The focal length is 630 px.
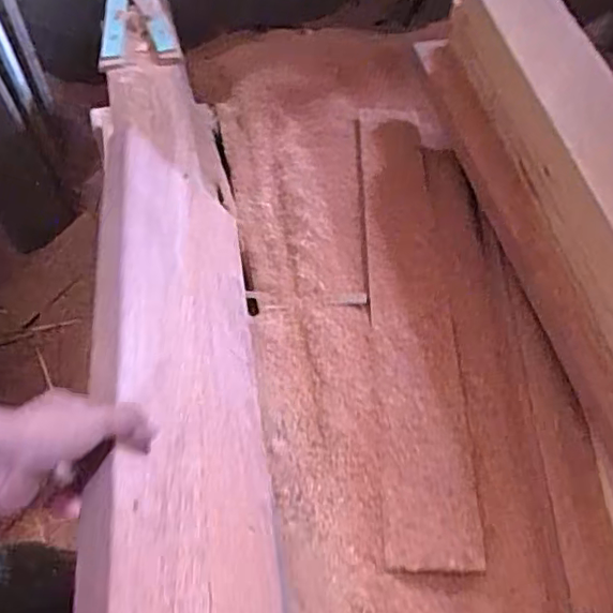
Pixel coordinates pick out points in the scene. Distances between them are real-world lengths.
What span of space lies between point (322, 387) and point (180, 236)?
0.866 ft

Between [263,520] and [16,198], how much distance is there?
4.004 feet

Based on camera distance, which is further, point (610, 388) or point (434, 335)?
point (434, 335)

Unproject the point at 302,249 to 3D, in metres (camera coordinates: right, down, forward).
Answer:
(-0.006, -0.090, 0.981)

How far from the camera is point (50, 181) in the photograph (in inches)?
60.14

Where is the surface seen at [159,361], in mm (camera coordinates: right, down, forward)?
(-136, 51, 577)

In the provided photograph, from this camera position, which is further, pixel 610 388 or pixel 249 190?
pixel 249 190

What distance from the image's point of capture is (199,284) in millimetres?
713

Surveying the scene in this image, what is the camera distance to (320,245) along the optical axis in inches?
38.90

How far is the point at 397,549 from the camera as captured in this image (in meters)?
0.692

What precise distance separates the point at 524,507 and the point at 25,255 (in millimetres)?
1321

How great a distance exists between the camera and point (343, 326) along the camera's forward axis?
34.29 inches

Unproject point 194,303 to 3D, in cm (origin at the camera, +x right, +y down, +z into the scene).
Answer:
(-12.2, -0.3, 68.2)

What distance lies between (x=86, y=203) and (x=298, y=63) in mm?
640

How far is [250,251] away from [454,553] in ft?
1.798

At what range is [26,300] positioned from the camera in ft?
5.140

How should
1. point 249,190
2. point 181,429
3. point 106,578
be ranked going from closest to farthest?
point 106,578, point 181,429, point 249,190

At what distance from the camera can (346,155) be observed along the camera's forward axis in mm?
1132

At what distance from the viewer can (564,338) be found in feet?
2.804

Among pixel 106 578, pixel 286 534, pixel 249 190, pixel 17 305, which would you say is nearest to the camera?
pixel 106 578

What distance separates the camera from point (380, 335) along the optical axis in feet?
2.818

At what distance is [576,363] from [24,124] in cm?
129.9

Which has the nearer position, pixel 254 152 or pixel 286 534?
pixel 286 534
